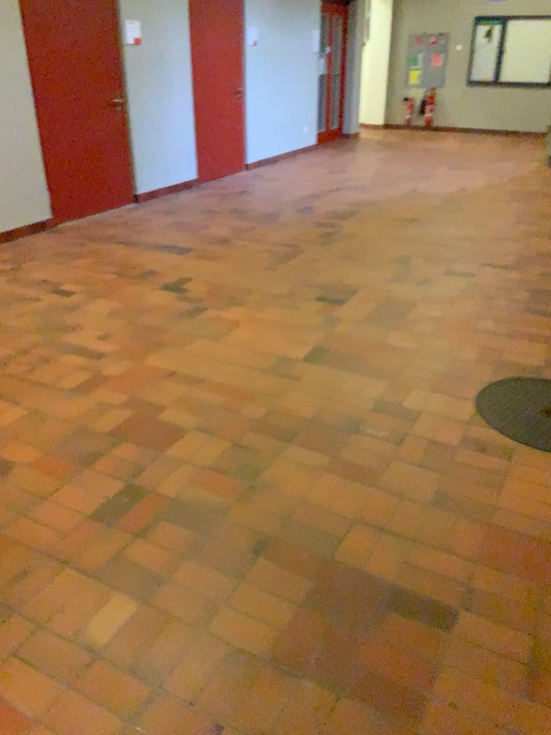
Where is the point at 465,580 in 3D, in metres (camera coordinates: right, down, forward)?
(0.58, 0.67, 1.86)

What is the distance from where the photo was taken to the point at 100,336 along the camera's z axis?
346cm

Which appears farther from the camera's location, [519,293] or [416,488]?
[519,293]

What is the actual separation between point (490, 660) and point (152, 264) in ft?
12.1

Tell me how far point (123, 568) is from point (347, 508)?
78cm

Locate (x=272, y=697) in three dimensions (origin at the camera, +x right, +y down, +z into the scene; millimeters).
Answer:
(-4, 836, 1521)

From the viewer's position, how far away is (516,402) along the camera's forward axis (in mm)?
2842

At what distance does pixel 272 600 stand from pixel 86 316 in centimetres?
245

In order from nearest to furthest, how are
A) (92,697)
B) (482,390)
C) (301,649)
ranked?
1. (92,697)
2. (301,649)
3. (482,390)

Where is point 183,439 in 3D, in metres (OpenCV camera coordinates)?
(-0.37, 0.33, 2.54)

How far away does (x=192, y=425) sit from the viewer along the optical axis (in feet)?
8.66

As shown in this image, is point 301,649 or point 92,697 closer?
point 92,697

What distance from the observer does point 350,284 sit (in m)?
4.26

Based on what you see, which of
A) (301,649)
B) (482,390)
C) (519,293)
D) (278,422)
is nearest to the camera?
(301,649)

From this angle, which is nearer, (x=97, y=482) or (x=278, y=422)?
(x=97, y=482)

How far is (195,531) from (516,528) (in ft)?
3.55

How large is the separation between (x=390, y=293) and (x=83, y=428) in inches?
90.6

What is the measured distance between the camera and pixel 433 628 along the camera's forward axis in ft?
5.58

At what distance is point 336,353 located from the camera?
3279mm

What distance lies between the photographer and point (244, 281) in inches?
170

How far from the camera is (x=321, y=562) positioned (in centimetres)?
192

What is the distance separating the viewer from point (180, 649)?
1638 millimetres

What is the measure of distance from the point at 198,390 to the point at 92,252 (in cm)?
249
